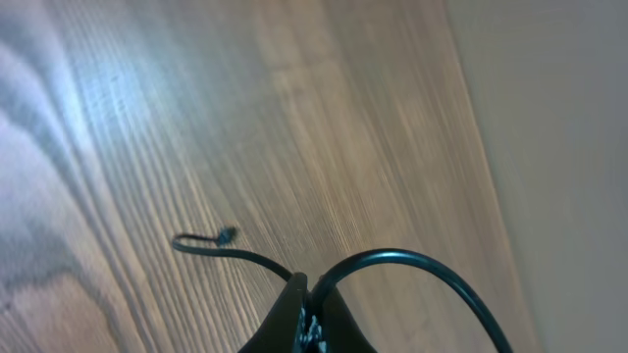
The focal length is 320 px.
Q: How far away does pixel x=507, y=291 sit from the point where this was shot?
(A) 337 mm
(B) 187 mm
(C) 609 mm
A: C
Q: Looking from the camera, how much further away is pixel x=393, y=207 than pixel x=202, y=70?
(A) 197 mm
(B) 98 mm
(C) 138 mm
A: C
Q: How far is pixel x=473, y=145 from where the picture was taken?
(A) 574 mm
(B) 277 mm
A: A
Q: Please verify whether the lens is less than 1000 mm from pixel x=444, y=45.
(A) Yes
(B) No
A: A
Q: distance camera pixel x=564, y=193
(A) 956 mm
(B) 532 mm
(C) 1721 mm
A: B
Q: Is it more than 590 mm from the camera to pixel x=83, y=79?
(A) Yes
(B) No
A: B
